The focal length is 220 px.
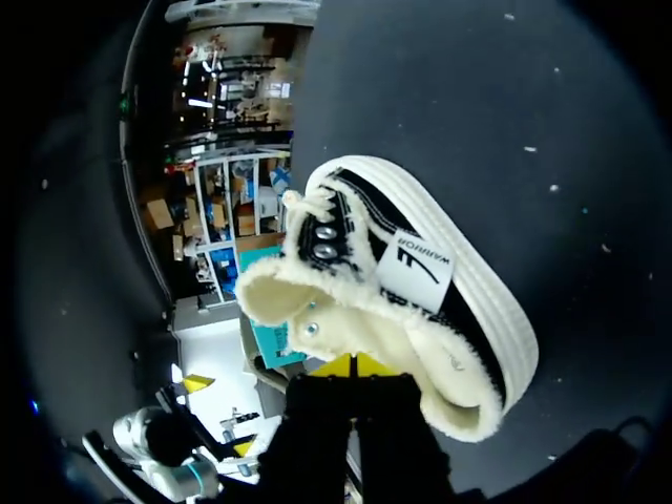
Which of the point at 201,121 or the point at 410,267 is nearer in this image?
the point at 410,267

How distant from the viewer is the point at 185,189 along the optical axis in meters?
1.97

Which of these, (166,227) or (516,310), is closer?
(516,310)

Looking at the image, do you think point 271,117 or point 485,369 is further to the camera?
point 271,117

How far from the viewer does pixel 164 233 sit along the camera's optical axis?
2388 mm

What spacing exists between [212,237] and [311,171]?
9.558ft

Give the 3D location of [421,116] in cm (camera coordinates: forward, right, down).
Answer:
(12.8, 5.2, -11.3)

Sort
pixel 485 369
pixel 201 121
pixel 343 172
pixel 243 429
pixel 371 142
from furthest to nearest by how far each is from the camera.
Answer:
pixel 201 121, pixel 243 429, pixel 371 142, pixel 343 172, pixel 485 369

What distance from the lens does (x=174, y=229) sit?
222.0 centimetres

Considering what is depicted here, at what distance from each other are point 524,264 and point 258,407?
348.5 centimetres

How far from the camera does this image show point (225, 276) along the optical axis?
3297mm

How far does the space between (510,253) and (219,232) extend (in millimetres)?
3176

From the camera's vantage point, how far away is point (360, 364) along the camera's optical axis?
0.300ft

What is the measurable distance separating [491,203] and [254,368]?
6.677 ft

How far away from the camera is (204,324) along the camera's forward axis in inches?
127.29

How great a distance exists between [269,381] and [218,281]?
2.23 m

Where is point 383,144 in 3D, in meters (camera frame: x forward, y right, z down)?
(0.175, 0.030, -0.112)

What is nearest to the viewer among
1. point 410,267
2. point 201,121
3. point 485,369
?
point 485,369

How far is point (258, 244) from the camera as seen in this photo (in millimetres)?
2130

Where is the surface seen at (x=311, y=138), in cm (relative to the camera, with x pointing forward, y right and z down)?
(32.8, -6.8, -22.5)

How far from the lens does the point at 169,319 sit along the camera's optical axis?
3056 mm

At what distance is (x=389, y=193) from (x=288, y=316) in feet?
0.35

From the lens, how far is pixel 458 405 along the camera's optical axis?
0.309 feet
